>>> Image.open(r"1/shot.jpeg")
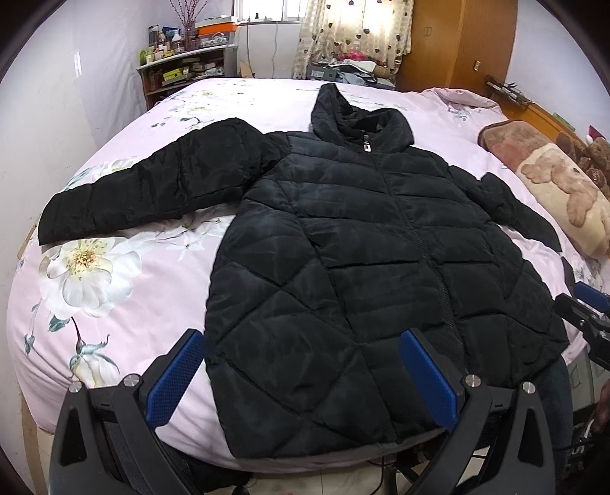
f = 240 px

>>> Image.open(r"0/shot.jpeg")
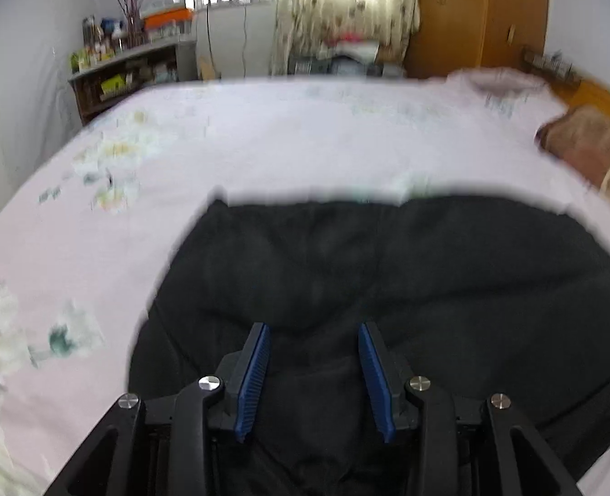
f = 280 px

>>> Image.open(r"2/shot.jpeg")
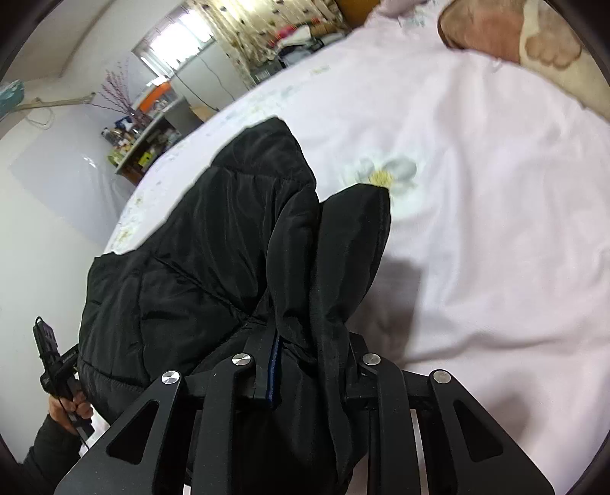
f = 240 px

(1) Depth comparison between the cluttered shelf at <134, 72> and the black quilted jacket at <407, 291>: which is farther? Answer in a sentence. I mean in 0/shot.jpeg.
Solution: From the camera's viewpoint, the farther of the cluttered shelf at <134, 72> and the black quilted jacket at <407, 291> is the cluttered shelf.
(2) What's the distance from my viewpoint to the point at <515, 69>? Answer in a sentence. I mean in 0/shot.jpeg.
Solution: From the lens, the point at <515, 69> is about 95.1 cm away.
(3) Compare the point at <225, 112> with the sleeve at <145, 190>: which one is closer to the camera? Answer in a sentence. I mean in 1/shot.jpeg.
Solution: Of the sleeve at <145, 190> and the point at <225, 112>, the one nearer the lens is the sleeve at <145, 190>.
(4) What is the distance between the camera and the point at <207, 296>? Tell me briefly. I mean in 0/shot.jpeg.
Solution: The scene depth at the point at <207, 296> is 15.4 cm.
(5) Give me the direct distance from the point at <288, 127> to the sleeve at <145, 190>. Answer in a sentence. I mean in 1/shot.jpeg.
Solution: The actual distance between the point at <288, 127> and the sleeve at <145, 190> is close to 39.1 cm.
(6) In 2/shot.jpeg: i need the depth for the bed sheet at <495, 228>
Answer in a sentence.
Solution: From the lens, the bed sheet at <495, 228> is about 13.5 cm away.
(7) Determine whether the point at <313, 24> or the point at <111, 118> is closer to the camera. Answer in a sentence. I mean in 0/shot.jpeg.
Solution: Of the point at <313, 24> and the point at <111, 118>, the shallower in depth is the point at <111, 118>.
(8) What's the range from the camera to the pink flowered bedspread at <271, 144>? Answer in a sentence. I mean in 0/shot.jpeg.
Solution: The z-distance from the camera to the pink flowered bedspread at <271, 144> is 44.8 cm.
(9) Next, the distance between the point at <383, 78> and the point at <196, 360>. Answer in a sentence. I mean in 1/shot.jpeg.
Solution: The straight-line distance between the point at <383, 78> and the point at <196, 360> is 209.6 cm.
